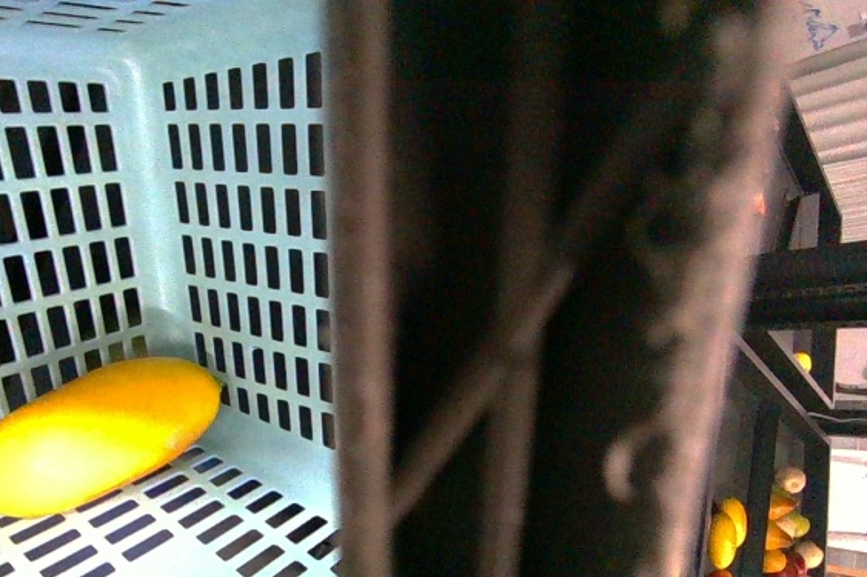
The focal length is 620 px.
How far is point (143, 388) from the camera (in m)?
0.29
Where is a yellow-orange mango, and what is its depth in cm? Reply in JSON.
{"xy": [90, 434], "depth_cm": 26.9}
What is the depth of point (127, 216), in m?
0.31
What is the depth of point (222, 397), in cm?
33.6
